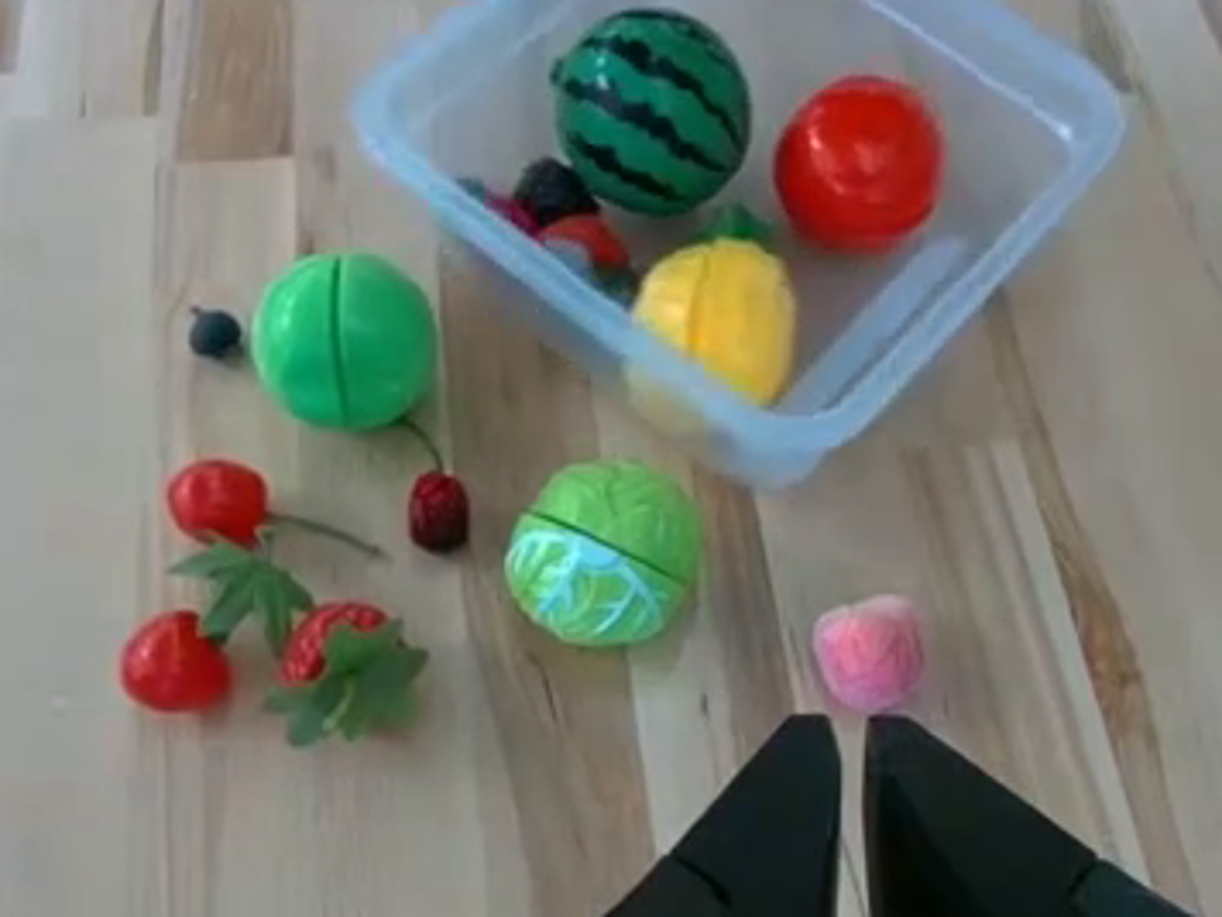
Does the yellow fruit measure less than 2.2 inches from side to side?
Yes

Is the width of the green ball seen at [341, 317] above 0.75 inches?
Yes

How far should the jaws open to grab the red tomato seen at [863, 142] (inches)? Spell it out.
Two inches

